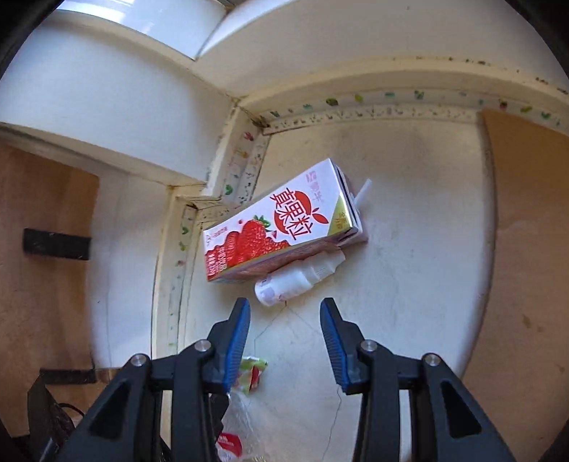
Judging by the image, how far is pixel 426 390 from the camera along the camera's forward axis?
0.049 meters

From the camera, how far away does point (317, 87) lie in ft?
0.535

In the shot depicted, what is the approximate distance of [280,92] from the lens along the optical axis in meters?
0.180

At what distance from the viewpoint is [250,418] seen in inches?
6.81

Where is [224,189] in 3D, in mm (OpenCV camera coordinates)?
(-60, -42, 214)

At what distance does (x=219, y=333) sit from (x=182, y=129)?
7.21 inches

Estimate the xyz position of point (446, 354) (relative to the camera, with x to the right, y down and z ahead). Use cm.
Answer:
(10.4, 7.6, 9.6)

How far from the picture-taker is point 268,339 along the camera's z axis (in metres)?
0.181

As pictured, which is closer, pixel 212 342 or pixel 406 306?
pixel 212 342

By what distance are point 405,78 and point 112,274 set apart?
355mm

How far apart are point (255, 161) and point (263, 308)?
150 mm

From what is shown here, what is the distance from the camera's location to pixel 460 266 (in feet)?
0.344

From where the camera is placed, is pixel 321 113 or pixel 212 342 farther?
pixel 321 113

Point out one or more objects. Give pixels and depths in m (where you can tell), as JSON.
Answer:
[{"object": "red label", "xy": [231, 444]}, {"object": "small white bottle", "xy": [295, 281], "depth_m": 0.154}, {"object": "wooden panel", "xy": [38, 268]}, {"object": "strawberry milk carton", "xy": [284, 229], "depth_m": 0.145}, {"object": "crumpled green-and-red snack wrapper", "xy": [251, 373], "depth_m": 0.163}]

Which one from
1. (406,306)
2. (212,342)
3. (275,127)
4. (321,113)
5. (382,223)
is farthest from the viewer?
(275,127)

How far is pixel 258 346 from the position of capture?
7.31 inches

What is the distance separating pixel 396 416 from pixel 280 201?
13.7 cm

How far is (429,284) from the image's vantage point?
11.6 cm
